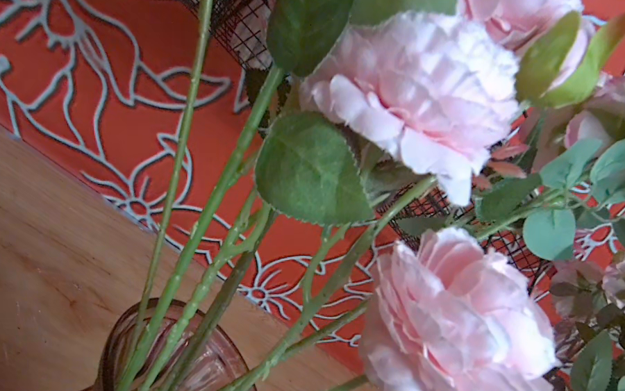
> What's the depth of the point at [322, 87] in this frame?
16.2 cm from the camera.
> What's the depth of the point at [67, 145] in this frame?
54.5 cm from the camera.
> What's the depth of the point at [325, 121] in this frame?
16.1 cm from the camera.
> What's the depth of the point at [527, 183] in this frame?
25.9 cm from the camera.
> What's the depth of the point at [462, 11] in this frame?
18.5 cm from the camera.
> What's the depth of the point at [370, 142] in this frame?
15.9 cm from the camera.
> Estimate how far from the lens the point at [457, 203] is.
It's about 17.1 cm away.
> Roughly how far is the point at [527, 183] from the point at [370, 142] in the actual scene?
About 13.8 cm, straight-line.
